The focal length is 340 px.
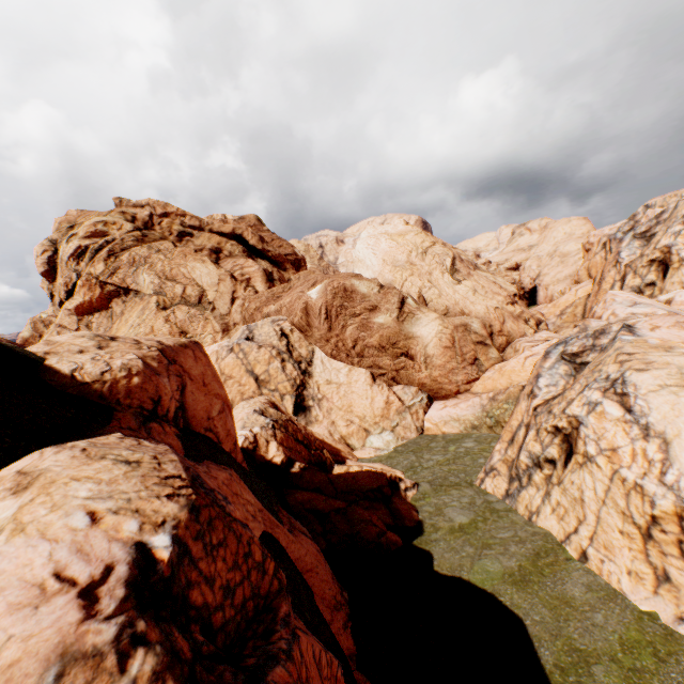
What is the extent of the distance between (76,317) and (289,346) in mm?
23190

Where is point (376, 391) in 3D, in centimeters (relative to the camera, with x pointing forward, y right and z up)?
(2814, 286, -409)

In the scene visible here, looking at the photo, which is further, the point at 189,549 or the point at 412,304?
the point at 412,304

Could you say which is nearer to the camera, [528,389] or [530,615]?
[530,615]

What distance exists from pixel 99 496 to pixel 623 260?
141ft

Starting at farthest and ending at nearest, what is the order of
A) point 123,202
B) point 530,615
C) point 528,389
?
point 123,202 > point 528,389 > point 530,615

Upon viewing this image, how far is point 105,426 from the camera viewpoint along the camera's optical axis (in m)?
6.01

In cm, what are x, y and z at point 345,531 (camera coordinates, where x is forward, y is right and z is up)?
(1355, 15, -751)

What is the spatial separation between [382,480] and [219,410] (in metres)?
9.63

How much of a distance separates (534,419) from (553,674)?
27.0ft

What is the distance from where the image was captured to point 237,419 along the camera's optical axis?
1931 centimetres

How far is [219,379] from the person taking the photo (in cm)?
1149

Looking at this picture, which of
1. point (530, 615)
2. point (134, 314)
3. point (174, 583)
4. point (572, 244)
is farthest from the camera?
point (572, 244)

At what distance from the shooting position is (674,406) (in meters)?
9.72

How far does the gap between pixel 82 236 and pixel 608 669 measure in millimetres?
47428

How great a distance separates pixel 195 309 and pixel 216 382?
1096 inches

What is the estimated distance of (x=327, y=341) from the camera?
30.1m

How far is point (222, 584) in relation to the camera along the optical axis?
11.1ft

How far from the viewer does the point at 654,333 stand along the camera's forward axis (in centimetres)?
1235

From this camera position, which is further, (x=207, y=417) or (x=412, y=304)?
(x=412, y=304)

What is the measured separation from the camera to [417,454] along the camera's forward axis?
22391 mm

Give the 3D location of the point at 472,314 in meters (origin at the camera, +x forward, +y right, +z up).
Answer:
(33.38, 12.78, 2.66)

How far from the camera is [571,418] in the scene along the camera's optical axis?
12.3 m
